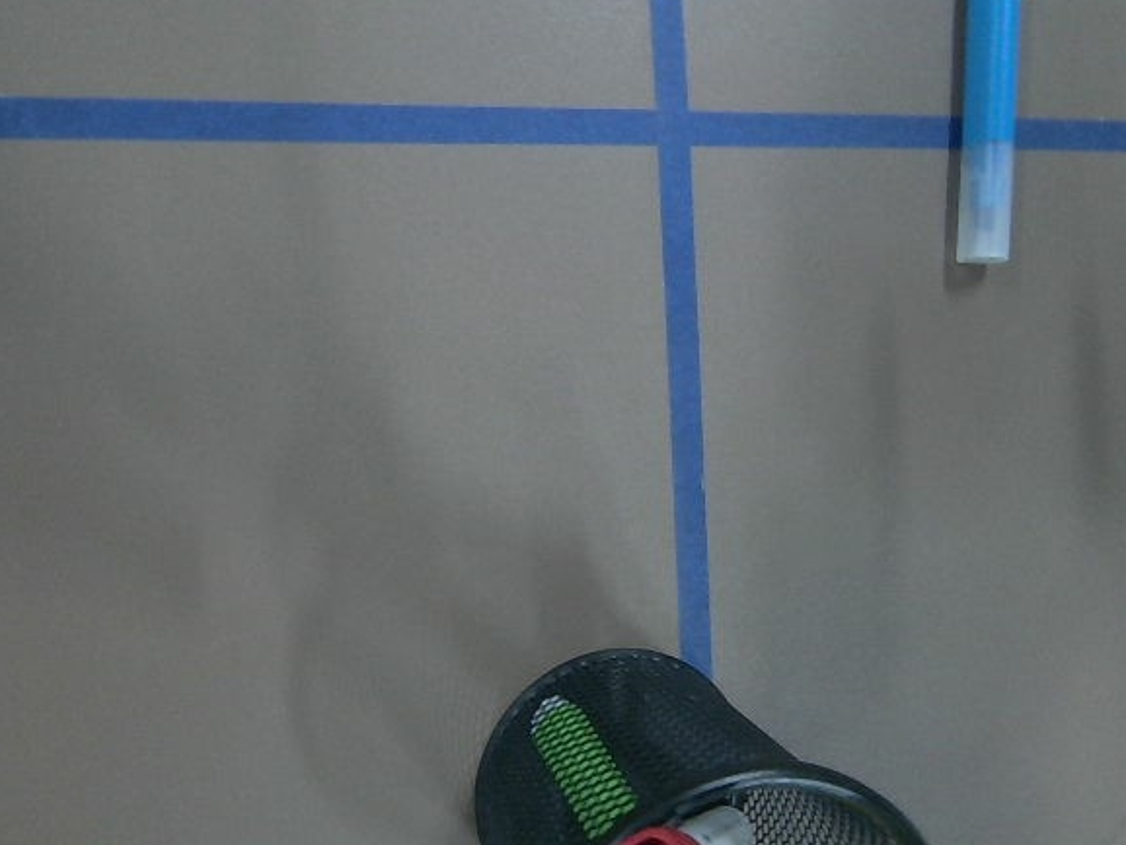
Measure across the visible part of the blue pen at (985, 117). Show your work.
Actual size ≈ 1.5 cm
Edges: (966, 117), (1016, 119)
Size in the image = sqrt((1016 - 966)^2 + (119 - 117)^2) = 50 px
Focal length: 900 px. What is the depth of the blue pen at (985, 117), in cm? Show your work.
Distance from the camera = focal length * actual size / size in the image = 900 * 1.5 / 50 = 27.0 cm
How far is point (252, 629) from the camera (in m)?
0.237
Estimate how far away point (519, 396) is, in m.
0.252
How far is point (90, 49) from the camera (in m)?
0.221
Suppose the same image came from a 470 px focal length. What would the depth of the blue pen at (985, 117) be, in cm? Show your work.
Distance from the camera = focal length * actual size / size in the image = 470 * 1.5 / 50 = 14.1 cm
